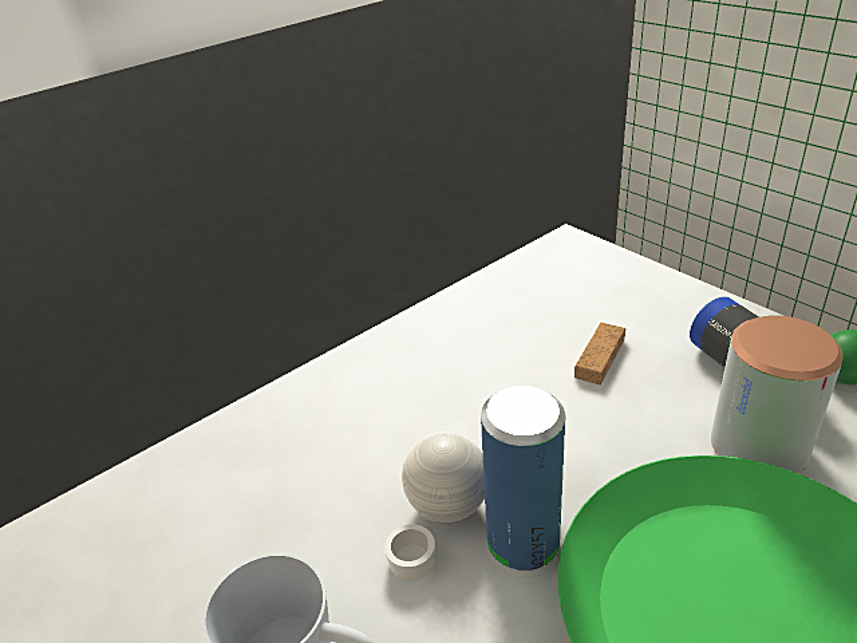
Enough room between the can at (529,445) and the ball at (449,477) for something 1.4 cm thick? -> no
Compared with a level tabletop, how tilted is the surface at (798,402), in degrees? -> 90
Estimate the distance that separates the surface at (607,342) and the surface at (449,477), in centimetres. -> 25.2
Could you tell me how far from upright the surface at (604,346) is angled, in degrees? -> 89
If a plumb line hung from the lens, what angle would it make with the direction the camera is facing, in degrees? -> 54
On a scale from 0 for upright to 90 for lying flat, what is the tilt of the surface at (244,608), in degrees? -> 7
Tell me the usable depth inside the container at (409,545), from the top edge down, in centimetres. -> 1.6
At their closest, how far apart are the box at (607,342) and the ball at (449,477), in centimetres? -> 15.4
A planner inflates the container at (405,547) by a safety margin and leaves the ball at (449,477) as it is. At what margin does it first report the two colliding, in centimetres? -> 0.8
